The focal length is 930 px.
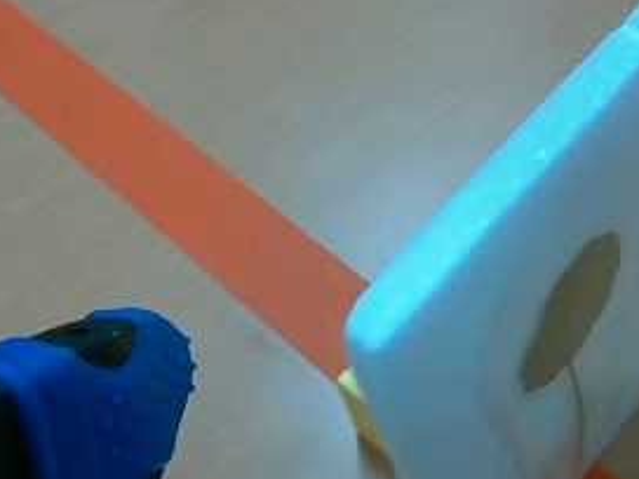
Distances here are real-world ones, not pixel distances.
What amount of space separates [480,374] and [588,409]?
43mm

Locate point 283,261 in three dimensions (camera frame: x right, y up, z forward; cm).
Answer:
(-0.6, -0.5, 18.3)

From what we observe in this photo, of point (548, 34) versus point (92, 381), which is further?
point (548, 34)

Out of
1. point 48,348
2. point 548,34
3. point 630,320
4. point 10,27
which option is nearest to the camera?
point 48,348

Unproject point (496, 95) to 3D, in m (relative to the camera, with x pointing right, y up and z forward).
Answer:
(0.038, 0.031, 0.196)

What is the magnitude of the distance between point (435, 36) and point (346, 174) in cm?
4.2

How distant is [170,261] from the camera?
0.616 ft

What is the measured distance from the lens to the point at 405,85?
202mm

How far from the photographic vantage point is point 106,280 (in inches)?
7.40

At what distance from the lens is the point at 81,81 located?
0.221 metres

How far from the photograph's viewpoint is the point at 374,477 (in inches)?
6.06

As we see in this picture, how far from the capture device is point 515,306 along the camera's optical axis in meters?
0.092

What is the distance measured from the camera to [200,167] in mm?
200

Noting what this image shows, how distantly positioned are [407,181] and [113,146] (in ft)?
0.211

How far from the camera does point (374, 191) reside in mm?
188

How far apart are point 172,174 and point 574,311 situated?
115mm

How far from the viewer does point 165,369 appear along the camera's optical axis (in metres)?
0.109

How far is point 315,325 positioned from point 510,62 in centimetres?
7.4

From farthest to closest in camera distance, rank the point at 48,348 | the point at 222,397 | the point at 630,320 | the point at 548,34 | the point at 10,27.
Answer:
the point at 10,27, the point at 548,34, the point at 222,397, the point at 630,320, the point at 48,348

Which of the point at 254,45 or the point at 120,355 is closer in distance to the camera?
the point at 120,355

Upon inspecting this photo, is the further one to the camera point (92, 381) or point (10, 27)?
point (10, 27)

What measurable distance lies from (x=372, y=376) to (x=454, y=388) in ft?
0.048

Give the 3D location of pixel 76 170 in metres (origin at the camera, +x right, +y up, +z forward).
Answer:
(-0.050, 0.014, 0.206)
